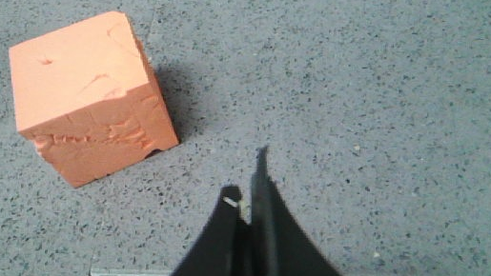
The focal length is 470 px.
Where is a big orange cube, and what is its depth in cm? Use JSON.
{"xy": [92, 112], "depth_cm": 22.4}
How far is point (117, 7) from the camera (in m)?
0.35
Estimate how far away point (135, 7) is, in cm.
34.8
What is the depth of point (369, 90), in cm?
27.5
